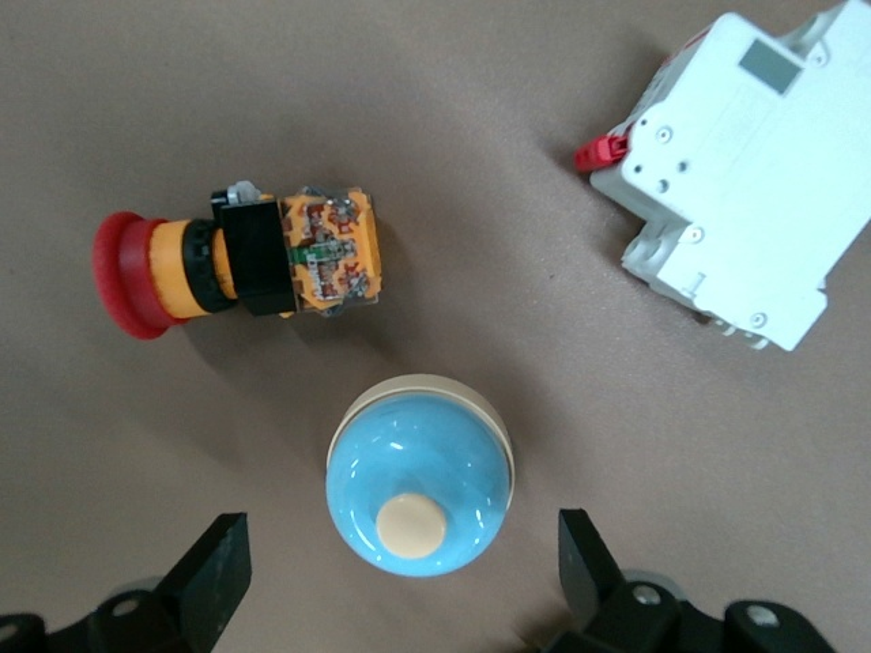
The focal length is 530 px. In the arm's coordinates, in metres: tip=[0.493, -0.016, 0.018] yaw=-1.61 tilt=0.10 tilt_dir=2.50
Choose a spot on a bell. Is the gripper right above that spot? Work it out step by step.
Bell: at (419, 476)
Going straight down, the gripper lands at: (403, 520)
Error right in the image ≈ 0.006 m
Error up in the image ≈ 0.019 m
Image right, in the arm's axes = (cos(yaw), sin(yaw)) = (cos(-1.61), sin(-1.61)) = (-0.039, -0.999)
Image up, in the arm's axes = (-sin(yaw), cos(yaw)) = (0.999, -0.039)
Move = error right × image right + error up × image up = 0.006 × (-0.039, -0.999) + 0.019 × (0.999, -0.039) = (0.019, -0.007) m
New position = tip + move = (0.493, -0.016) + (0.019, -0.007) = (0.512, -0.023) m
Distance to move = √(0.019² + (-0.007)²) = 0.02025 m
Lined up (within 0.02 m)? 0.02025 ≥ 0.02, so no
